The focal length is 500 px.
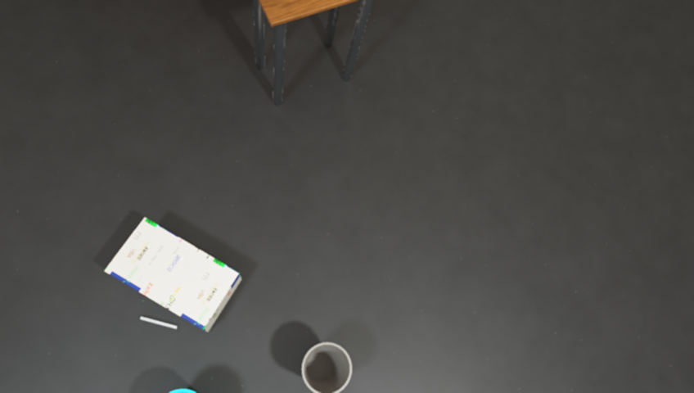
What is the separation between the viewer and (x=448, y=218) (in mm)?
945

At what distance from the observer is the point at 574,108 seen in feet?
3.50

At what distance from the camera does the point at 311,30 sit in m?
1.03

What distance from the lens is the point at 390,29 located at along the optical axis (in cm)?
105.7

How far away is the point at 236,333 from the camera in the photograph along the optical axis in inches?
32.48

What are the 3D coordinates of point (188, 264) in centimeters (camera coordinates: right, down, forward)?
(-24.8, 10.7, 78.0)

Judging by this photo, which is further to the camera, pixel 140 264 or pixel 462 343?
pixel 462 343

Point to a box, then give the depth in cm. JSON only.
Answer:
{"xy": [174, 274], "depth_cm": 77.3}

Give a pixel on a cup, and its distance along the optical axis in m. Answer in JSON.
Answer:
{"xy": [326, 368], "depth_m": 0.826}

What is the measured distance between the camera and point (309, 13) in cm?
73.0

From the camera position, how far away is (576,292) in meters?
0.94

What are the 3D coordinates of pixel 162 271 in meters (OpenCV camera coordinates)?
(-0.286, 0.116, 0.771)

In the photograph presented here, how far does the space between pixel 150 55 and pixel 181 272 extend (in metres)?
0.45

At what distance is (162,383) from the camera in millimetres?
786

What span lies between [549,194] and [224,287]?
648 mm

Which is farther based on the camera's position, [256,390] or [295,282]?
[295,282]

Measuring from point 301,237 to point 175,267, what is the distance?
22.1cm

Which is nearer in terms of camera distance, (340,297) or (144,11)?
(340,297)

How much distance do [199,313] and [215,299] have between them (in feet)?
0.10
